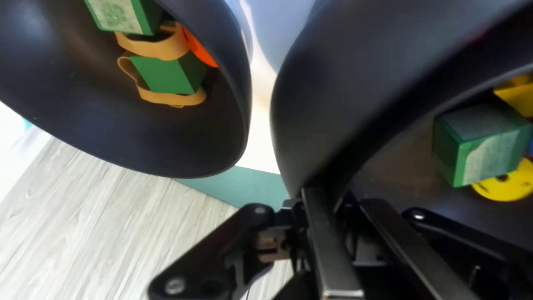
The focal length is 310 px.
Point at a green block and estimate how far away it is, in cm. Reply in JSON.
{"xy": [175, 76], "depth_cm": 20.0}
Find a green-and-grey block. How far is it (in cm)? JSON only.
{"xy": [123, 16], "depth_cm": 16.8}
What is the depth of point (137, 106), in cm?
23.2
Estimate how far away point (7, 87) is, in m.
0.191
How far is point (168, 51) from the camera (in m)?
0.181
